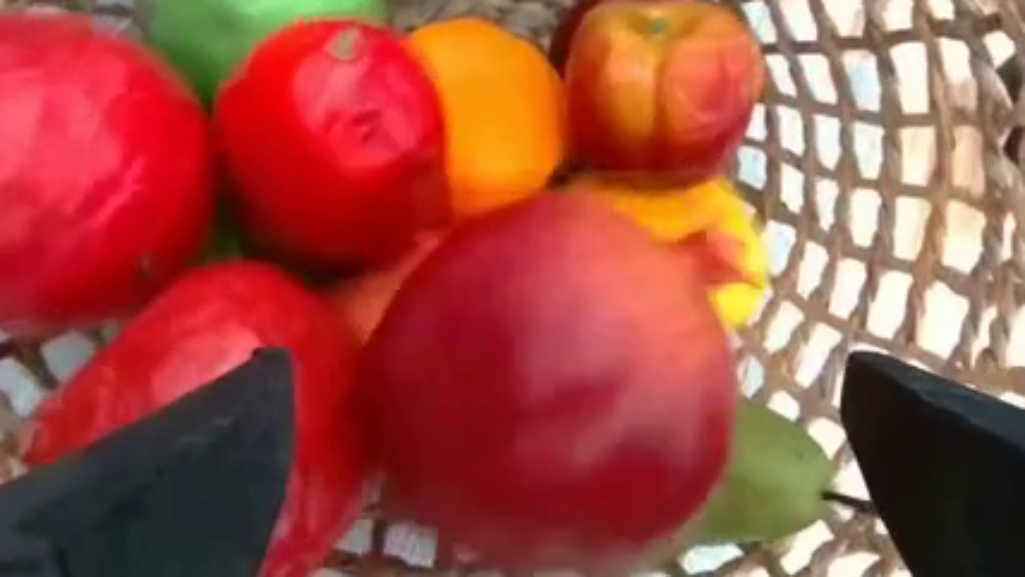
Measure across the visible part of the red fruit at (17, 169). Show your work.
True size: about 6.6 cm
Edges: (5, 15), (31, 330)
Apparent size = sqrt((31 - 5)^2 + (330 - 15)^2) = 316 px
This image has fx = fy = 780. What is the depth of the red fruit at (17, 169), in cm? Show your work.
Depth = focal length * true size / apparent size = 780 * 6.6 / 316 = 16.3 cm
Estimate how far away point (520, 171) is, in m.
0.25
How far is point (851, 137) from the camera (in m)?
0.30
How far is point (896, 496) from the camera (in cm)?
9.5
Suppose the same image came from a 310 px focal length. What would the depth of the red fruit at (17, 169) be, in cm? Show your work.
Depth = focal length * true size / apparent size = 310 * 6.6 / 316 = 6.5 cm
